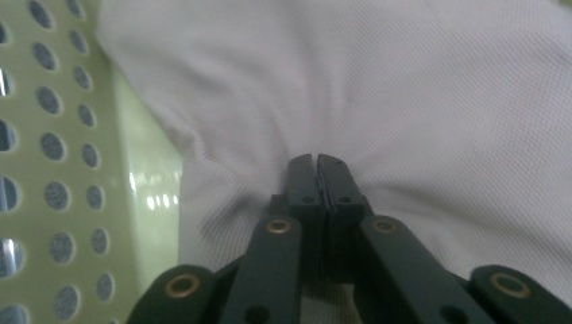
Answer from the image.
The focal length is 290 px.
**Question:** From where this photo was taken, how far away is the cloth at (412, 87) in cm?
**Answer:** 9.8

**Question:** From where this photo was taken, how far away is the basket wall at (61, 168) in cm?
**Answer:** 8.9

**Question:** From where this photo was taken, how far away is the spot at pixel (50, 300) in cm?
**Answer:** 7.6

